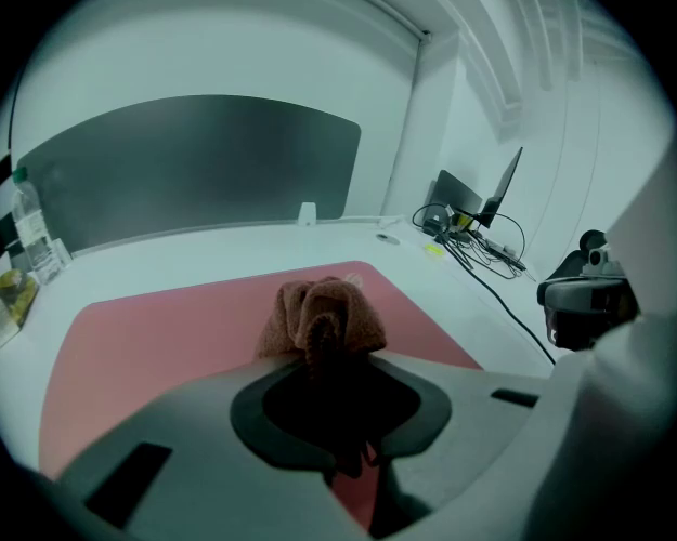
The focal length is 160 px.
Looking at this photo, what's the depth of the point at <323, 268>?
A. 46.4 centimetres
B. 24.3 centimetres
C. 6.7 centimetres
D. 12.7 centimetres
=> B
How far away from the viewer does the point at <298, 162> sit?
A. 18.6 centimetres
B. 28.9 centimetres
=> B
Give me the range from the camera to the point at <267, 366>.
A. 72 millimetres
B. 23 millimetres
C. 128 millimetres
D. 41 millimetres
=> A
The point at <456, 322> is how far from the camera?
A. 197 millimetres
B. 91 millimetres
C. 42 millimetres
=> A
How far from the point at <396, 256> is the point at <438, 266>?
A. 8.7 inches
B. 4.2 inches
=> B
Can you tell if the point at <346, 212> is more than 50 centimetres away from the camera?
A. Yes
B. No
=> A
